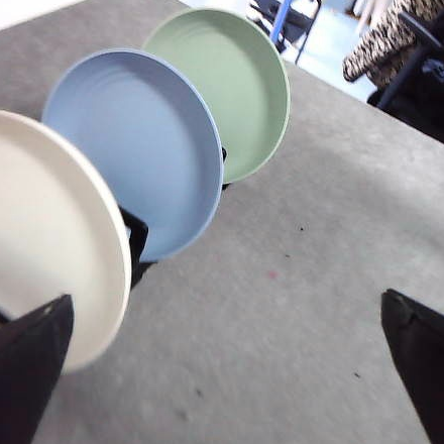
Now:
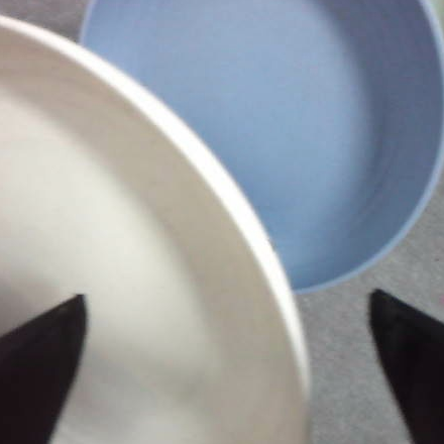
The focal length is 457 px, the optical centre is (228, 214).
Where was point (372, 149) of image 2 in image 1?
[196, 174]
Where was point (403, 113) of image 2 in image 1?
[206, 155]
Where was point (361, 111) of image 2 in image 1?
[190, 154]
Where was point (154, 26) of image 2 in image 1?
[86, 108]
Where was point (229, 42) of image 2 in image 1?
[126, 118]
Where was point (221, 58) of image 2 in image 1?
[122, 126]
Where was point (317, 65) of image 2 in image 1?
[169, 131]
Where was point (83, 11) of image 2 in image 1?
[45, 93]
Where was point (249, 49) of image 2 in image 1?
[136, 122]
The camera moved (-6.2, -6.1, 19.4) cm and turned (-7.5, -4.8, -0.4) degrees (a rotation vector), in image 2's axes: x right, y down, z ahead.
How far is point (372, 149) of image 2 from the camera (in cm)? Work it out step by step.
Same point in image 1: (196, 174)
Lens distortion: small
With the camera's turn undone = (196, 174) rotated by (7.5, 4.8, 0.4) degrees = (235, 113)
Shift in x = 235 - 372 = -137 px
Pixels from centre = 235 - 228 = 7 px
Depth = (focal length × move right - pixels from centre × move ahead) / shift = (457 × (-6.2) - 7 × 19.4) / (-137) = (-2833.4 - 135.8) / (-137) = -2969.2 / (-137) = 21.7 cm
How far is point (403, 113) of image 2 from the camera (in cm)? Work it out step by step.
Same point in image 1: (206, 155)
Lens distortion: small
With the camera's turn undone = (206, 155) rotated by (7.5, 4.8, 0.4) degrees = (245, 93)
Shift in x = 245 - 403 = -158 px
Pixels from centre = 245 - 228 = 17 px
Depth = (focal length × move right - pixels from centre × move ahead) / shift = (457 × (-6.2) - 17 × 19.4) / (-158) = (-2833.4 - 329.8) / (-158) = -3163.2 / (-158) = 20.0 cm
